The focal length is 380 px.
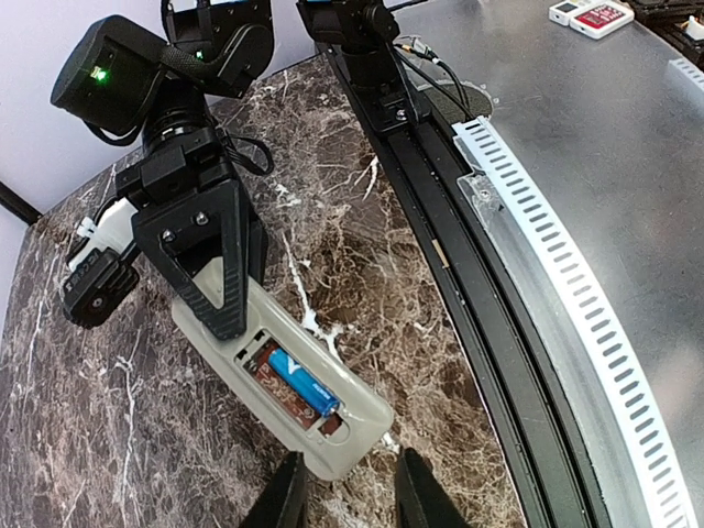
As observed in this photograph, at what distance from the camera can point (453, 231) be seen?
0.324 metres

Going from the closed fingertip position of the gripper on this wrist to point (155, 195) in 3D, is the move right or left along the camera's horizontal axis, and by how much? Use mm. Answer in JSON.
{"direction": "left", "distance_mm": 102}

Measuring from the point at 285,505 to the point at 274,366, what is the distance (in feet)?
0.361

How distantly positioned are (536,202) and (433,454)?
232 mm

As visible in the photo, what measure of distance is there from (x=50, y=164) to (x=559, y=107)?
0.897 metres

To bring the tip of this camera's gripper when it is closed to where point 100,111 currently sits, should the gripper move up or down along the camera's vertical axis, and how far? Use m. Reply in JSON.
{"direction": "up", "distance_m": 0.150}

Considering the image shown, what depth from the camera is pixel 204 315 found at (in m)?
0.180

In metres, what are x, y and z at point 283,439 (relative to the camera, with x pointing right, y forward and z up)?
(-0.028, 0.164, -0.082)

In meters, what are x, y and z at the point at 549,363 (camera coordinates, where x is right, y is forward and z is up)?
(0.156, 0.249, -0.074)

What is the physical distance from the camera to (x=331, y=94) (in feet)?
1.530

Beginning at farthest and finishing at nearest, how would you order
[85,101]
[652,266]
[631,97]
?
[631,97], [652,266], [85,101]

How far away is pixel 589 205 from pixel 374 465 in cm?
28.8

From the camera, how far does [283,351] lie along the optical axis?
0.177 meters

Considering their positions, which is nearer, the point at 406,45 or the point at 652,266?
the point at 652,266

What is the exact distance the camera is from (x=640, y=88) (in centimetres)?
32.7

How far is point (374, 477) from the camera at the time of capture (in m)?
0.249

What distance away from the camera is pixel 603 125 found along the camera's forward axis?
322 mm

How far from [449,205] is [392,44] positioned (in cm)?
18.8

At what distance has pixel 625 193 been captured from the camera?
0.928 feet

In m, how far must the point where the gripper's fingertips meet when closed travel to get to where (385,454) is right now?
0.187

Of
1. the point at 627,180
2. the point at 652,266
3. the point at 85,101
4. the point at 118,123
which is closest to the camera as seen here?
the point at 85,101

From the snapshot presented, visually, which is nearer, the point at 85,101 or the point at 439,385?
the point at 85,101

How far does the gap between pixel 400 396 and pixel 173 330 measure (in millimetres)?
242

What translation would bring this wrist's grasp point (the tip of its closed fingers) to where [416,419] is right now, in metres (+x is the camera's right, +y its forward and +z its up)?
(0.052, 0.169, -0.061)

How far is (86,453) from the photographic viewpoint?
32.5 cm

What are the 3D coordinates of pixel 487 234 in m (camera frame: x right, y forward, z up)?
(0.126, 0.310, 0.026)

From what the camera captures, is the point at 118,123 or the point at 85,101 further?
the point at 118,123
